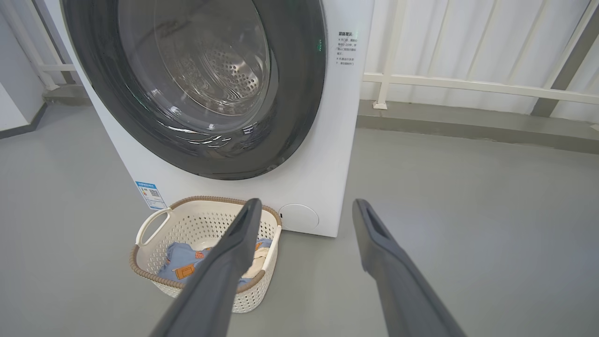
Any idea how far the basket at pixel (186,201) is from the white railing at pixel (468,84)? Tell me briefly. I'd say 1.294 meters.
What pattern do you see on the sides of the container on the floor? Its sides are covered with rows of small holes.
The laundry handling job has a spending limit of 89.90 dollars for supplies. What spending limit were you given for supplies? 89.90 dollars
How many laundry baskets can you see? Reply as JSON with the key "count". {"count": 1}
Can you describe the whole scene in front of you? A white front-loading washing machine stands on a smooth grey floor, with a cream basket holding some blue fabric in front of it. Behind the machine are pale railings and a white wall. Two dark gripper fingers reach in from the bottom of the view.
